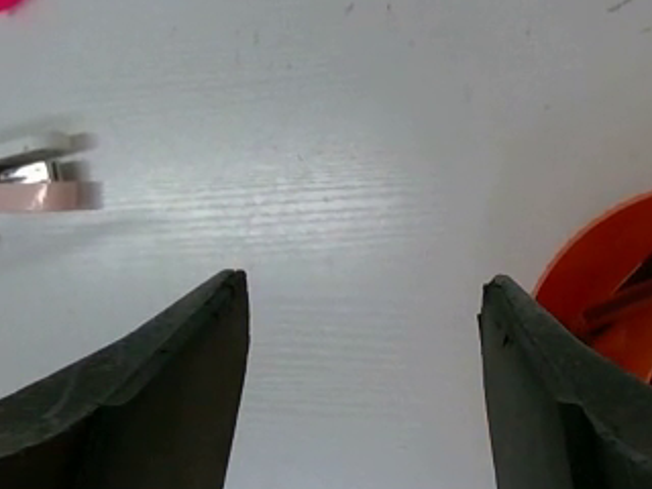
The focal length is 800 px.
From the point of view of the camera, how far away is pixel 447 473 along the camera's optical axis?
0.393 metres

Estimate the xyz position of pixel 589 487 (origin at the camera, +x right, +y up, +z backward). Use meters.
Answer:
(0.022, -0.020, -0.067)

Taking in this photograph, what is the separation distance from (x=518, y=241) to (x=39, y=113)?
266 millimetres

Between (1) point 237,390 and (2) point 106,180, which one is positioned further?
(2) point 106,180

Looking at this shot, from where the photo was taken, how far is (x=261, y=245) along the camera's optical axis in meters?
0.413

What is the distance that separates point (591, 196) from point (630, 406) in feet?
0.975

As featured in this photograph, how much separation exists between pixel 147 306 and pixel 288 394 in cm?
8.8

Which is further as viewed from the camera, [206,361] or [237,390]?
[237,390]

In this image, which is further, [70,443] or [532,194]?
[532,194]

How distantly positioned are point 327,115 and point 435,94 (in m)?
0.055

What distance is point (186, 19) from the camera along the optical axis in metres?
0.417

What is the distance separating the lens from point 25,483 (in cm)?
6.5

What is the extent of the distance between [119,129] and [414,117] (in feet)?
0.524

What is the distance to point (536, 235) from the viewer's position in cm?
37.3

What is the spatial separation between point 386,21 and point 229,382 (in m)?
0.286

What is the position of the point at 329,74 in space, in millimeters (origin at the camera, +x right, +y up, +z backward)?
(2, 85, -397)

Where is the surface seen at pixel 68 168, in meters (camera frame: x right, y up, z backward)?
(-0.138, 0.042, -0.442)

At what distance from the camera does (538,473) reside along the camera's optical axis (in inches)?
3.52

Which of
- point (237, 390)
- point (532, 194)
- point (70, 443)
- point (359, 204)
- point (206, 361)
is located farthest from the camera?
point (359, 204)

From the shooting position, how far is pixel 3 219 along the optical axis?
0.455 metres

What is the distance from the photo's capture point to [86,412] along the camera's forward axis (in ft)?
0.281

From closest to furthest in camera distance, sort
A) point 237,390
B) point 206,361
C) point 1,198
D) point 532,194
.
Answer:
point 206,361 < point 237,390 < point 532,194 < point 1,198

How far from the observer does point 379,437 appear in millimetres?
401
